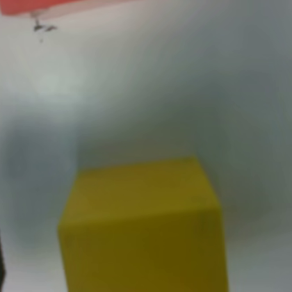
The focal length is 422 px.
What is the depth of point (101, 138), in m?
0.138
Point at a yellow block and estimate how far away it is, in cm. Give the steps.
Location: (139, 225)
Endpoints: (58, 236), (222, 223)
Size in pixels = √((222 − 58)² + (236 − 223)²) = 165 px
Real size ≈ 4.0 cm
Distance = focal length × real size / size in pixels = 422 × 4.0 / 165 = 10.2 cm
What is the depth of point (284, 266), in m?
0.148
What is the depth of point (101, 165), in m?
0.140
